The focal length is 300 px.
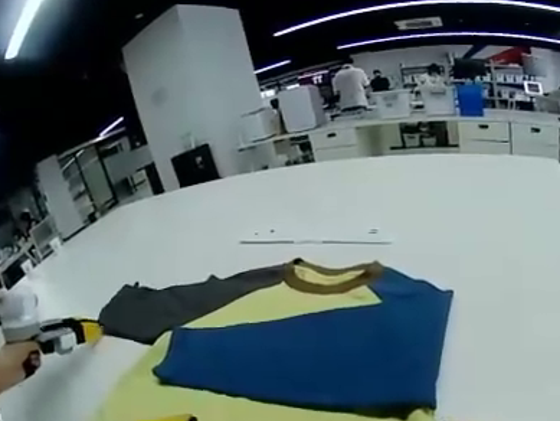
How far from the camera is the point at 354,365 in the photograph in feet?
0.777

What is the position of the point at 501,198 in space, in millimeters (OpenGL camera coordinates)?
(435, 50, -492)

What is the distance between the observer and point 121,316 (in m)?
0.440

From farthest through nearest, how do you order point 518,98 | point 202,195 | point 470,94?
point 518,98 → point 470,94 → point 202,195

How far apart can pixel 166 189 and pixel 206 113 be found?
1.048 metres

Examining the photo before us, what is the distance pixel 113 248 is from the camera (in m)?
0.917

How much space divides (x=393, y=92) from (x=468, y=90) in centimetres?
58.4

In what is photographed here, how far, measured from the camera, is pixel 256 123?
8.761 feet

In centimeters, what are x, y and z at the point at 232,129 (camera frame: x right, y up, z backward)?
(-49.7, 86.0, -306.9)

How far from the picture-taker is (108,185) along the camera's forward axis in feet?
17.953

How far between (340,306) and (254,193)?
26.07 inches

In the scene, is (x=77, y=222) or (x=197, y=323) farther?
(x=77, y=222)

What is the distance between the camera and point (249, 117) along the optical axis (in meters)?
2.687

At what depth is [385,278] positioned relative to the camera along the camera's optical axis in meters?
0.351

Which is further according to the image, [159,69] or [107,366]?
[159,69]

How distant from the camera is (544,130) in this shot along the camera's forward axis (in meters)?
1.504

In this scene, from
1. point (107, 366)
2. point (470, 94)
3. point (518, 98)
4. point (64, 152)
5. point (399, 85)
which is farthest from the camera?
point (399, 85)

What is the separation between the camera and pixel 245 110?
3250mm

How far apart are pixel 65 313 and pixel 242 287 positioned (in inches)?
19.34

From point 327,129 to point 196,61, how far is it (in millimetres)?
1521

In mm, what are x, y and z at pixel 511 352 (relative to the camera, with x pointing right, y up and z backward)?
(210, -116, -192)

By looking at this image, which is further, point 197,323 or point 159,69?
point 159,69

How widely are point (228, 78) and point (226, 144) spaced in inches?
31.02
